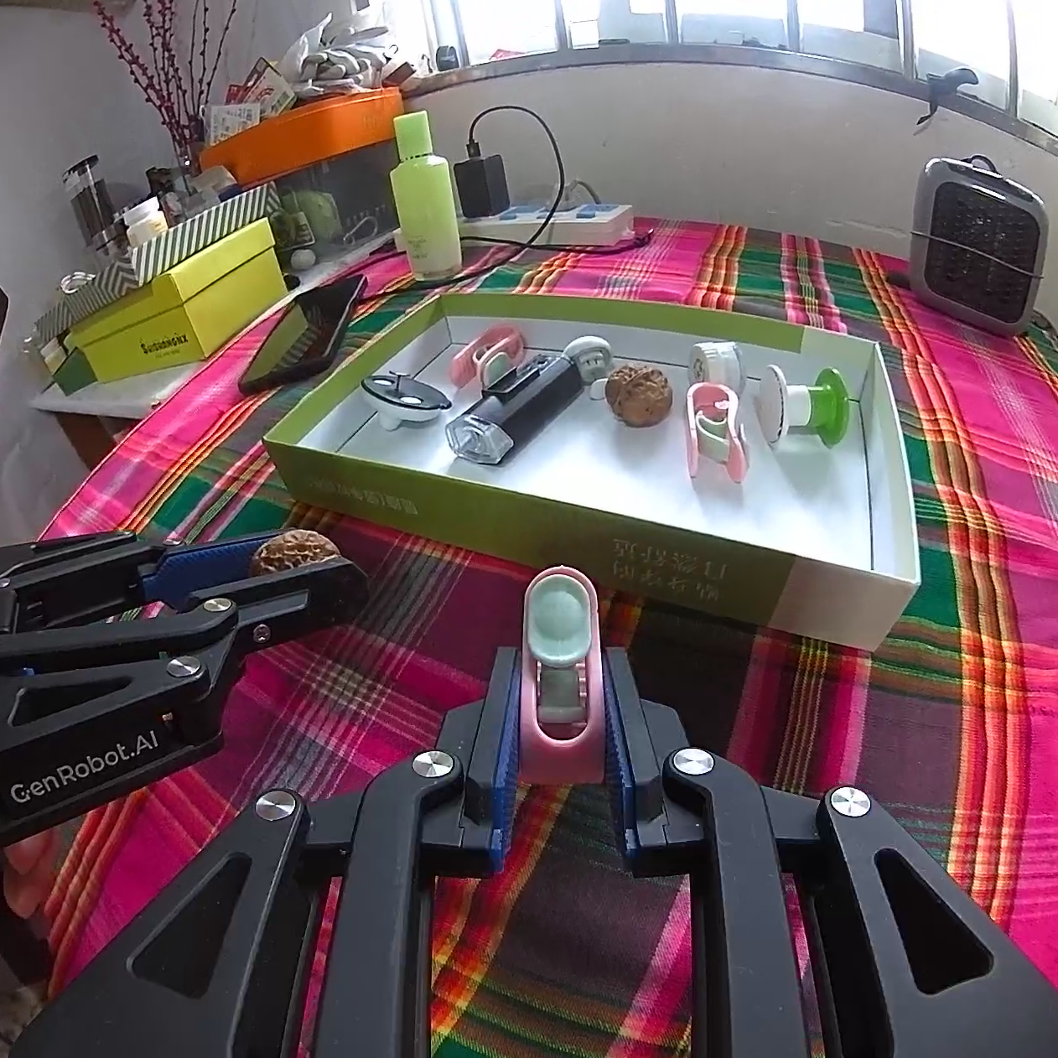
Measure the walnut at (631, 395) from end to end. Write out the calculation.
True size ~ 2.9 cm
Edge pixels: (606, 392), (672, 400)
Apparent size = sqrt((672 - 606)**2 + (400 - 392)**2) = 66 px
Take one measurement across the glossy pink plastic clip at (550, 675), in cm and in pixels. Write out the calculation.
True size ~ 1.8 cm
Edge pixels: (521, 675), (602, 676)
Apparent size = sqrt((602 - 521)**2 + (676 - 675)**2) = 81 px
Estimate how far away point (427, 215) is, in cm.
36.3
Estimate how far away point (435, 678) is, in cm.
15.4
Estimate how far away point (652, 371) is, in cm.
21.1
